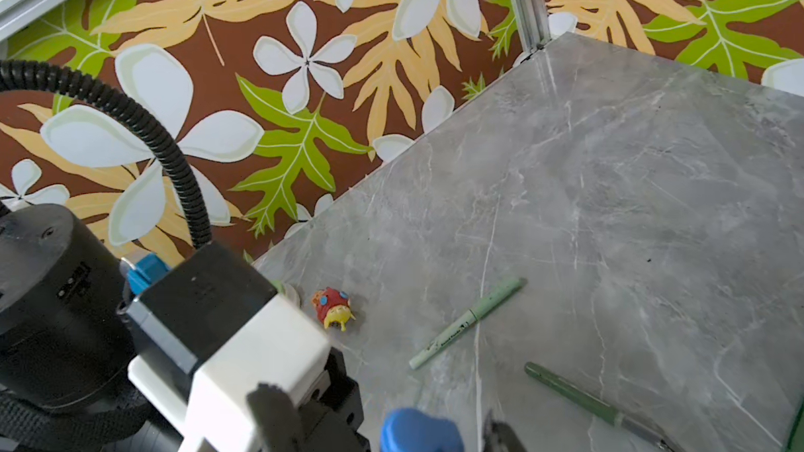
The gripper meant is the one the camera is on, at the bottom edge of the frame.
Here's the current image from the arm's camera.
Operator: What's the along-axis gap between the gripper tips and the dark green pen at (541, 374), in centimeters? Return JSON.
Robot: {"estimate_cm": 21.8}
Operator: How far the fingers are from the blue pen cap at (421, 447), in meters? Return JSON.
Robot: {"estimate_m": 0.015}
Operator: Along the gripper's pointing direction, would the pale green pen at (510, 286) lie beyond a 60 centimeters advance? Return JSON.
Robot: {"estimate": false}
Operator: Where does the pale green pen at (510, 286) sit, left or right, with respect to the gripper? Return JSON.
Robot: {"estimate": "right"}
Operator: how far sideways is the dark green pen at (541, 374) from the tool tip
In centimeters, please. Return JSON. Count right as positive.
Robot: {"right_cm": 13.7}
